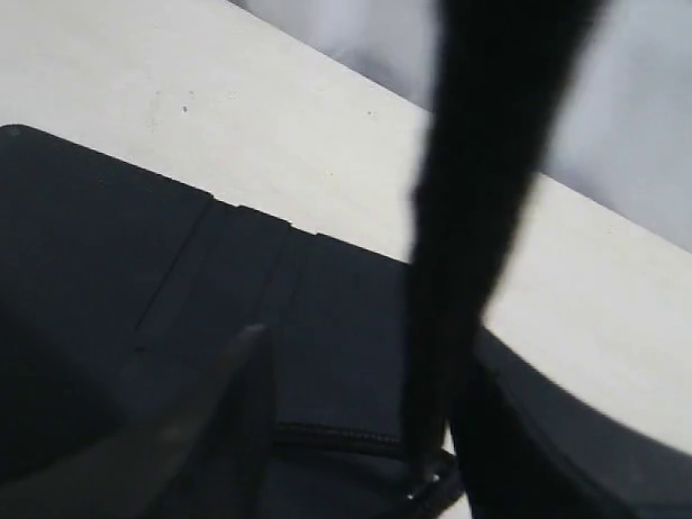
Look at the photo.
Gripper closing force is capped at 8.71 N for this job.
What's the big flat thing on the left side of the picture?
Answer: It looks like a dark fabric case or pouch with seams across it.
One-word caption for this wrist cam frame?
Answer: Case
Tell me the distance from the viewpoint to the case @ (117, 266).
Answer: 22.5 centimeters
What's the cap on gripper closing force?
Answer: It's capped at 8.71 N.
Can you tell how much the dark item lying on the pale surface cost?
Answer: No, the photo doesn't show what it cost.
